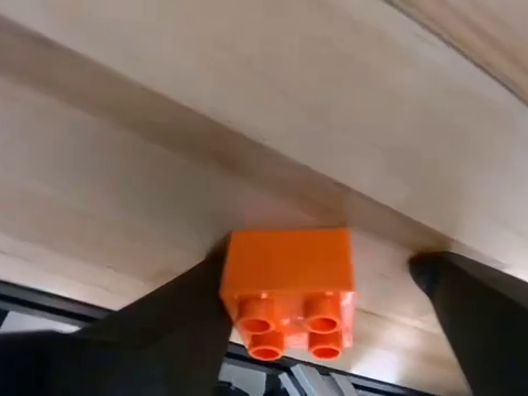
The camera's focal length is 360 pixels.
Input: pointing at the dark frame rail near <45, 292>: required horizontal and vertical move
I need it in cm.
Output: left 8.7, down 0.7
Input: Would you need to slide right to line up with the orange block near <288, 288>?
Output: no
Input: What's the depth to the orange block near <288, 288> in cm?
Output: 7.6
